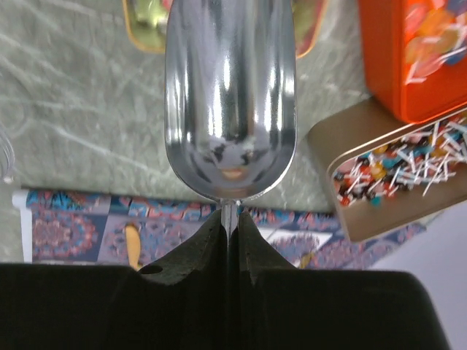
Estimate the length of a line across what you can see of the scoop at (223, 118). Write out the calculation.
Physical size ~ 5.7 cm
Edges: (165, 119), (296, 117)
Size in the image = sqrt((296 - 165)**2 + (119 - 117)**2) = 131 px
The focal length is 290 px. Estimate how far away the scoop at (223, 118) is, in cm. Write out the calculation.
Depth = focal length * physical size / size in the image = 290 * 5.7 / 131 = 12.6 cm
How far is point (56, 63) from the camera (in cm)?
20.8
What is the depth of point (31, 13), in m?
0.184
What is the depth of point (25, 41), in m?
0.194
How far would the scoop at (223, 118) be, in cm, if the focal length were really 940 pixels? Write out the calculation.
Depth = focal length * physical size / size in the image = 940 * 5.7 / 131 = 40.9 cm
